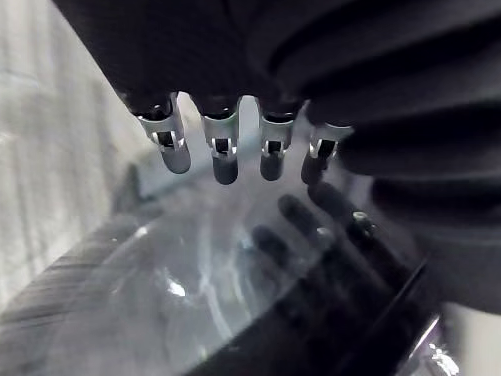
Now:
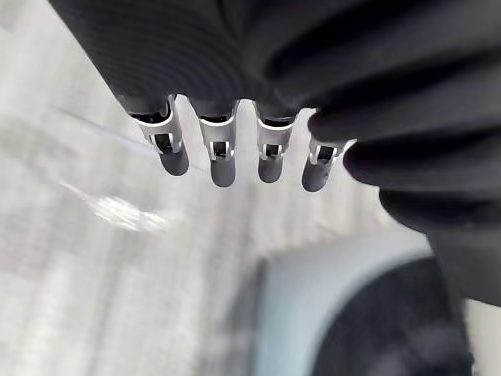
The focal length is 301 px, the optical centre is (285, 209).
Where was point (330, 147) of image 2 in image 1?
on the gripper
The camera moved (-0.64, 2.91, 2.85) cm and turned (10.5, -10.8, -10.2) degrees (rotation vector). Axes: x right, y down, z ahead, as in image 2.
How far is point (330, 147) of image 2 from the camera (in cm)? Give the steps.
In image 1: it moves with the camera, so can't triangulate
Depth ≈ 14.3 cm
